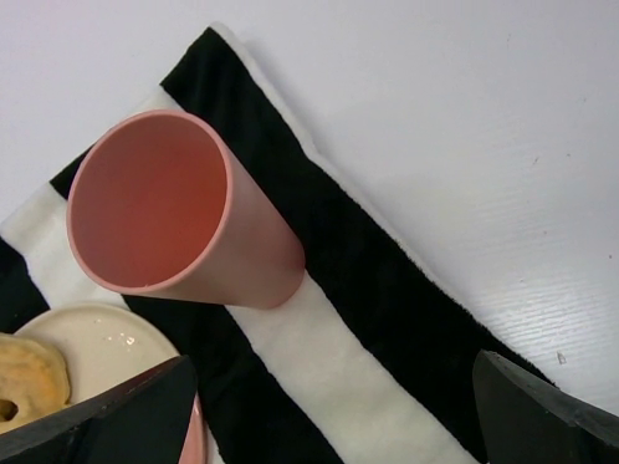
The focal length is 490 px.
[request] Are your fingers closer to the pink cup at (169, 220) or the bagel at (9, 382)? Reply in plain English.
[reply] Of the two candidates, the pink cup at (169, 220) and the bagel at (9, 382), the one nearest the TCP is the pink cup.
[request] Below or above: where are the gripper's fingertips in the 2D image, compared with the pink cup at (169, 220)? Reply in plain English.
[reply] The gripper's fingertips appear below the pink cup at (169, 220) in the 2D image.
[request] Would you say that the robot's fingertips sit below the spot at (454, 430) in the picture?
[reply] No.
